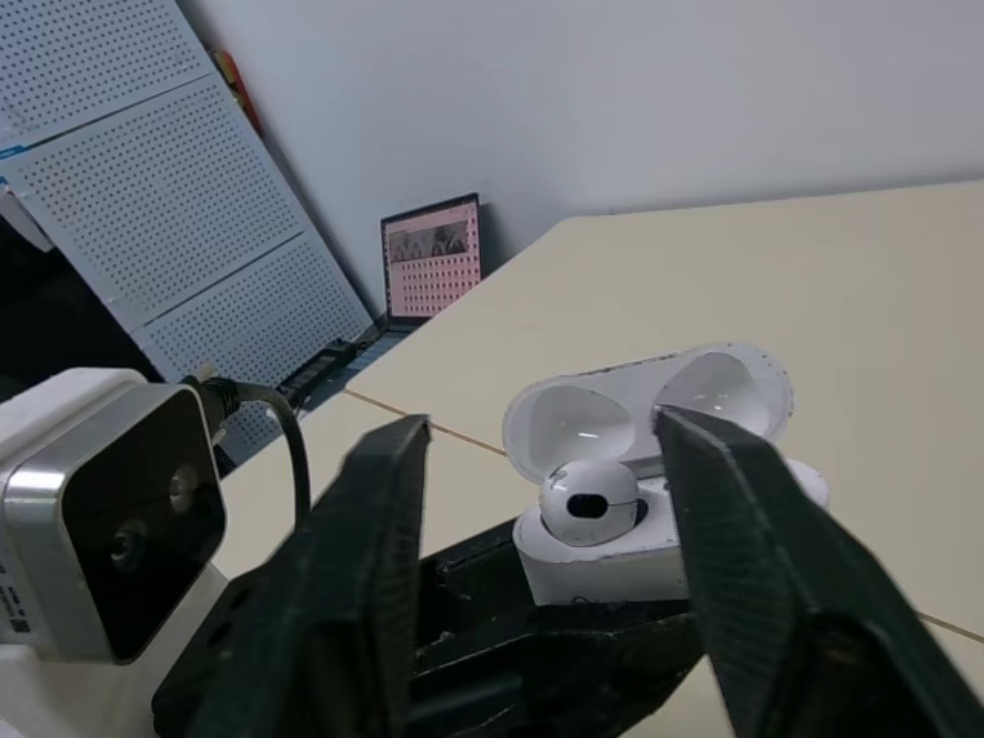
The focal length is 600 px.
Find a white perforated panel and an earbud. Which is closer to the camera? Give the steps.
White perforated panel: at (139, 154), depth ≈ 115.8 cm
Earbud: at (592, 494), depth ≈ 9.8 cm
Depths: 9.8 < 115.8
Closer: earbud
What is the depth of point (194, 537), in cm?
12.6
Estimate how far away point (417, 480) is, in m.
0.10
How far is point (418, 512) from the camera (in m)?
0.09
